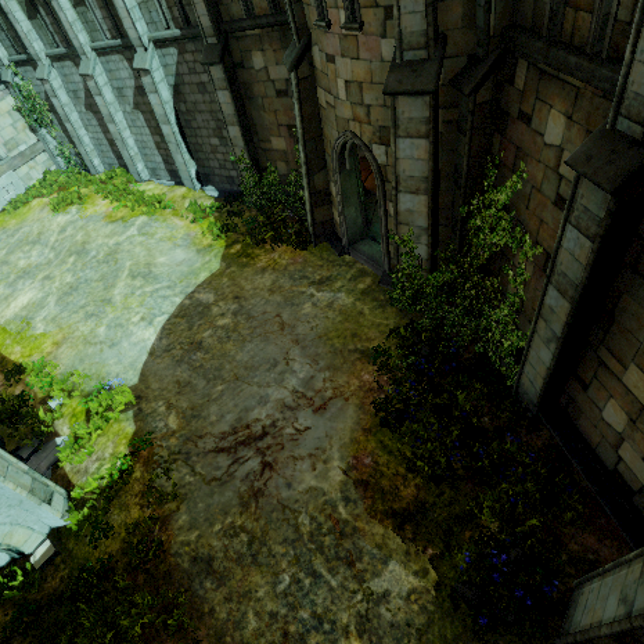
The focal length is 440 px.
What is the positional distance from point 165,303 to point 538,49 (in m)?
11.2

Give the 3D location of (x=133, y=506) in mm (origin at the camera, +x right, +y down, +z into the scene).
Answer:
(-4035, 3920, 9053)

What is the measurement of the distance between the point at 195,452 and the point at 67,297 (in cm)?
877

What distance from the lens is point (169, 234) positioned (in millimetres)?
16800

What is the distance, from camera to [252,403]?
10759 mm

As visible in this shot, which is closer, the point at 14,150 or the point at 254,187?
the point at 254,187

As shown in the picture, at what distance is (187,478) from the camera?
943 centimetres

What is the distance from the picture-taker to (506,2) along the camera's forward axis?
738 cm

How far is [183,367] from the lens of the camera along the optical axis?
11963 millimetres

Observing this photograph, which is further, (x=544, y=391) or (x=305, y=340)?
(x=305, y=340)

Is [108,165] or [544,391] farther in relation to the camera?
[108,165]

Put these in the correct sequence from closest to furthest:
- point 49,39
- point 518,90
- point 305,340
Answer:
1. point 518,90
2. point 305,340
3. point 49,39

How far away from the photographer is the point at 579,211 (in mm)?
6382

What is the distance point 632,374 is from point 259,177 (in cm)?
1328

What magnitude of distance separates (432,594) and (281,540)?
2776mm

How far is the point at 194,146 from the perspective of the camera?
1750 cm

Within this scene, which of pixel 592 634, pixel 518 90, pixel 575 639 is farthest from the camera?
pixel 518 90

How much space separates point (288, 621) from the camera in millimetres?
7591

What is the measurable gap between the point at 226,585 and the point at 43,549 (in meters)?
3.97

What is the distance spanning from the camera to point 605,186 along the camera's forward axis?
18.3ft

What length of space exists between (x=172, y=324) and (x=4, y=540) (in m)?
6.73

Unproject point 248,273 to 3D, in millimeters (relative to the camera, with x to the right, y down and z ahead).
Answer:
(-2454, -1585, 14300)

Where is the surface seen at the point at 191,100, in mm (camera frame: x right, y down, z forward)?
(-4866, -8191, 15997)
